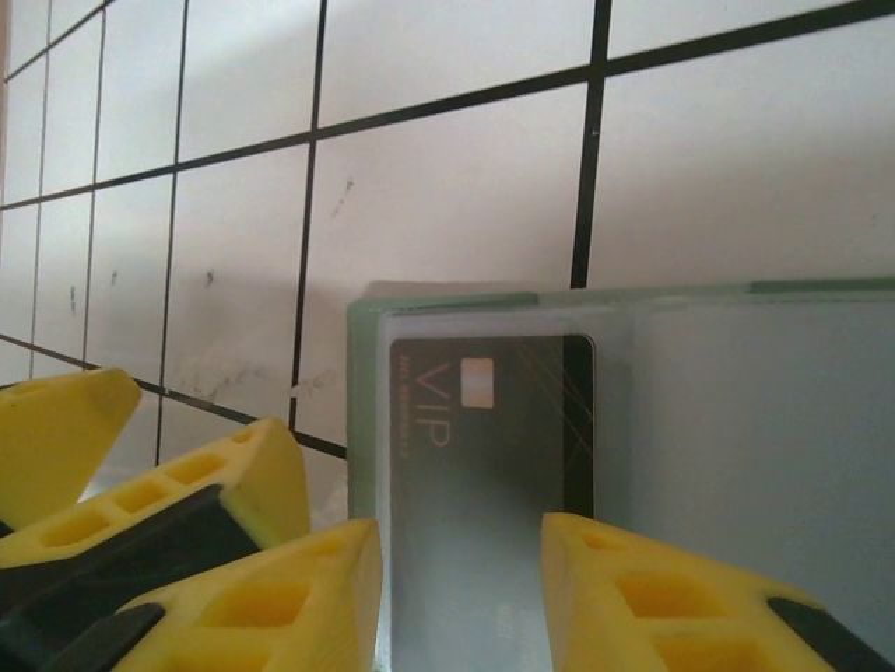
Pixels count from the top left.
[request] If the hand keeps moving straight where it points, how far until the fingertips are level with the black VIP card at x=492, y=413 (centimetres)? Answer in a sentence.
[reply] That'd be 4.3cm.
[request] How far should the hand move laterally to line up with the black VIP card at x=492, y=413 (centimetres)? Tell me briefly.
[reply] Something like 0.9cm to the right.
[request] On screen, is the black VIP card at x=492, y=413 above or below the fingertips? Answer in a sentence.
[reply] In the picture, the black VIP card at x=492, y=413 is above the fingertips.
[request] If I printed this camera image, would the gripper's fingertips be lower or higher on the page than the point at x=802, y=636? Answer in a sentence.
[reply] In the camera image, the gripper's fingertips appear higher than the point at x=802, y=636.
